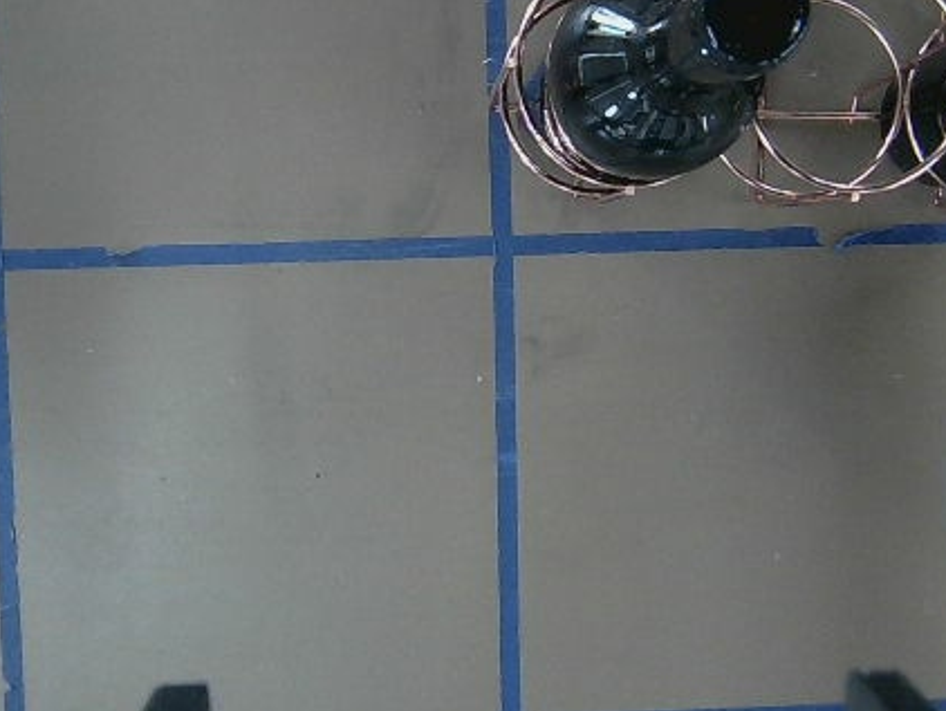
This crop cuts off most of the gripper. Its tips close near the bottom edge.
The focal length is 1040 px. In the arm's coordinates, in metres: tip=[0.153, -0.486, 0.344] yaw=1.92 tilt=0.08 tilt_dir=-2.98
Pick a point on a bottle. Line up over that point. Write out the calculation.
Bottle: pixel (666, 48)
Going straight down, the gripper lands at: (461, 427)
Offset right in the image ≈ 0.053 m
Offset up in the image ≈ 0.131 m
Image right, in the arm's axes = (cos(yaw), sin(yaw)) = (cos(1.92), sin(1.92)) = (-0.342, 0.940)
Image up, in the arm's axes = (-sin(yaw), cos(yaw)) = (-0.940, -0.342)
Move = offset right × image right + offset up × image up = 0.053 × (-0.342, 0.940) + 0.131 × (-0.940, -0.342) = (-0.141, 0.005) m
Goal = tip + move = (0.153, -0.486) + (-0.141, 0.005) = (0.012, -0.481) m
Distance to move = √((-0.141)² + 0.005²) = 0.141 m
Lined up to begin with (within 0.02 m)? 0.141 ≥ 0.02, so no
